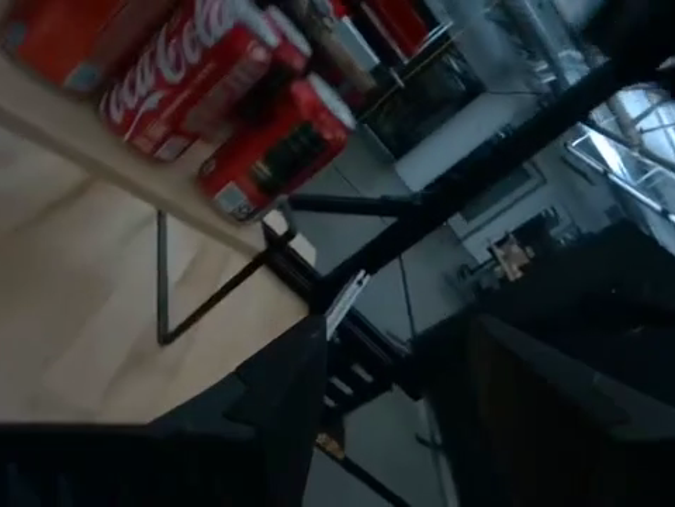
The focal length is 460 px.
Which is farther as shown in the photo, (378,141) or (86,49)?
(378,141)

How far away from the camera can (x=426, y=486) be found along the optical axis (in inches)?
96.90

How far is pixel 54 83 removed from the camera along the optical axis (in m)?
0.301

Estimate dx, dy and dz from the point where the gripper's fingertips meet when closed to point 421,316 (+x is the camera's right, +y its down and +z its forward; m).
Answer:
(0.714, 0.523, 3.822)

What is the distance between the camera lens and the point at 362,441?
88.55 inches

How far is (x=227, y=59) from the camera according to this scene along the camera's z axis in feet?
0.968

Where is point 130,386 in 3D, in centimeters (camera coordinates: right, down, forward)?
(-17.4, 11.2, 38.9)

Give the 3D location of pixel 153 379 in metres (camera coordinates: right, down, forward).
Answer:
(-0.164, 0.113, 0.413)

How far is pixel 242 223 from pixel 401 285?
3.929 metres

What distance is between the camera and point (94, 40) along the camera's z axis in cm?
28.7

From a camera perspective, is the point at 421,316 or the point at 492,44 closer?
the point at 421,316

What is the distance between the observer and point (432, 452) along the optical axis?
2779mm

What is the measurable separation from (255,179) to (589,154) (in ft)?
16.970

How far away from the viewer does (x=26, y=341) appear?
0.345 m

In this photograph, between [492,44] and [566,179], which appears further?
[566,179]

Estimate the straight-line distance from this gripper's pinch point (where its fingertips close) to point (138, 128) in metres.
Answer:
0.275

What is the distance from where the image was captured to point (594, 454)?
0.057 meters

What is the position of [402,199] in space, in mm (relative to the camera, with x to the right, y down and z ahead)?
(94, -77, 647)

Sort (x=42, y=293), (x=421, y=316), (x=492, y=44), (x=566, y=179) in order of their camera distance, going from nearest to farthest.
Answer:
(x=42, y=293) → (x=421, y=316) → (x=492, y=44) → (x=566, y=179)

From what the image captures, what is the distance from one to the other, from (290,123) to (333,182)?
3682mm

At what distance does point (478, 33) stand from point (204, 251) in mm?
4599

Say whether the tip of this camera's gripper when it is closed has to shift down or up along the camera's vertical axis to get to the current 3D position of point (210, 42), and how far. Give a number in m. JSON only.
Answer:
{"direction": "up", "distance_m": 0.151}

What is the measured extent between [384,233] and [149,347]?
360 millimetres

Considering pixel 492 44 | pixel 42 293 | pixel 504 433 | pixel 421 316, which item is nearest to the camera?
pixel 504 433

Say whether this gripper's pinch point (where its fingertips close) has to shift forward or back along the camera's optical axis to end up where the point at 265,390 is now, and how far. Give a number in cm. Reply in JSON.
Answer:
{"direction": "back", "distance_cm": 4.1}

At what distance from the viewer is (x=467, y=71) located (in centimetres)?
451.3

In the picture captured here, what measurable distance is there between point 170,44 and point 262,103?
0.241ft
